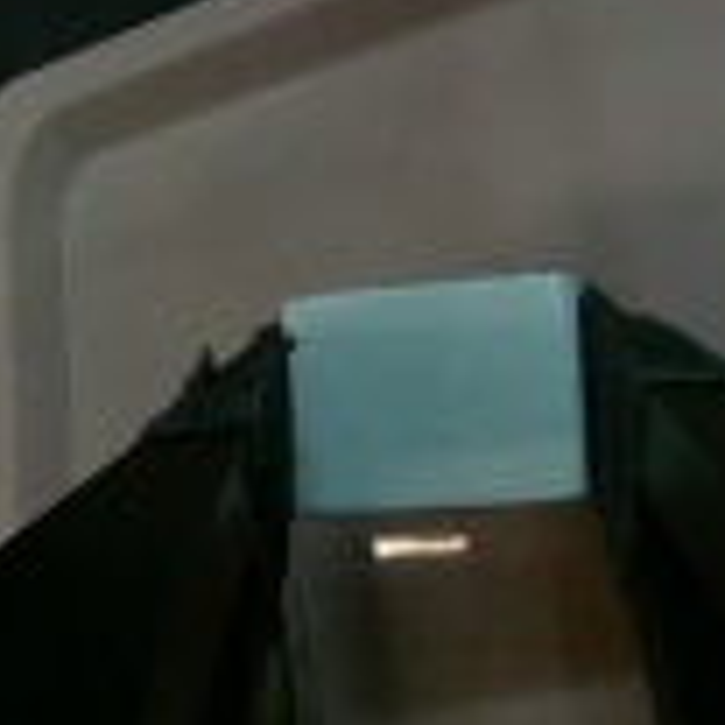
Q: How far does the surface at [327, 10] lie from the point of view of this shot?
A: 17.6 cm.
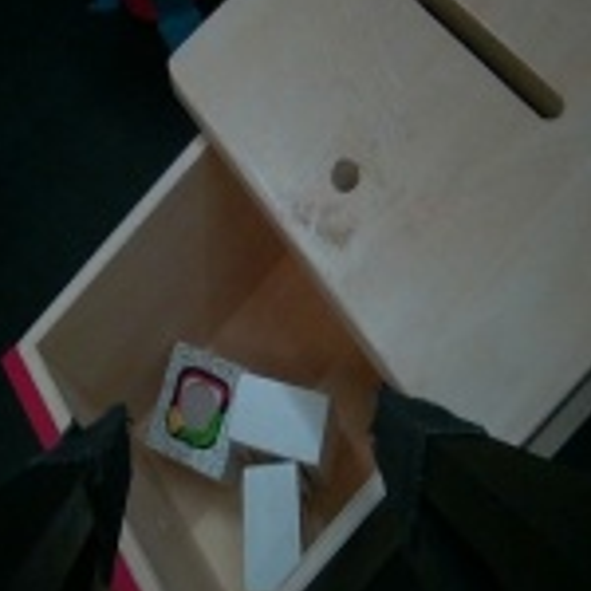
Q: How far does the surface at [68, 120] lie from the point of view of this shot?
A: 35.9 cm.
